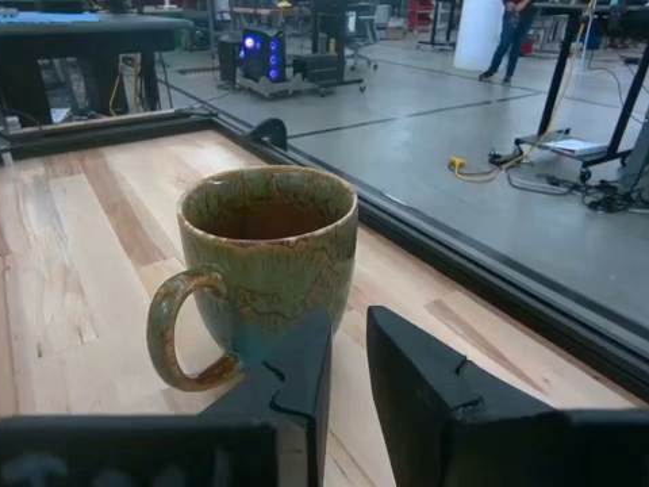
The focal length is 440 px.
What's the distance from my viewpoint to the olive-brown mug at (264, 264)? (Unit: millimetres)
The olive-brown mug at (264, 264) sits about 211 millimetres away.
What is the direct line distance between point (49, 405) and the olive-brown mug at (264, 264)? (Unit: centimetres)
Around 17 centimetres, point to point.
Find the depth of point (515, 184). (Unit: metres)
I'd say 2.99 metres.
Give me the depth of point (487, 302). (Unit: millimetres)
Close to 358 millimetres.
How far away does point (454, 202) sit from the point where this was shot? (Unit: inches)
It's roughly 108 inches from the lens.
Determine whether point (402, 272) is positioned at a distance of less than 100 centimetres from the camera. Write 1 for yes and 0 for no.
1
